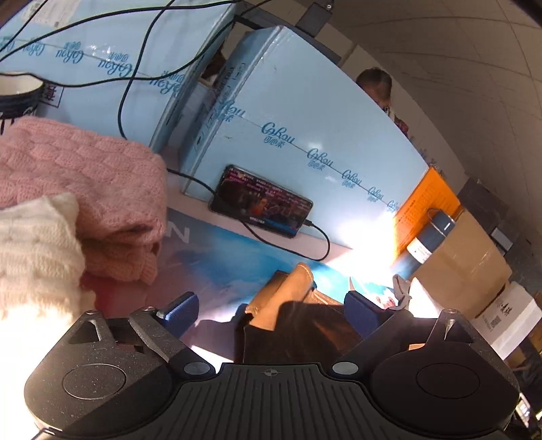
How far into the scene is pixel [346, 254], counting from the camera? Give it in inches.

Approximately 21.0in.

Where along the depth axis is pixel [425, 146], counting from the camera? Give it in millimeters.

4253mm from the camera.

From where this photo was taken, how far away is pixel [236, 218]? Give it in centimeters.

I'd estimate 36.9cm.

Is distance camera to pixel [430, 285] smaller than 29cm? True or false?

False.

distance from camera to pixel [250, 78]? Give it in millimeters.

Looks like 267mm.

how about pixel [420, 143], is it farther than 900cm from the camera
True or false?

False.

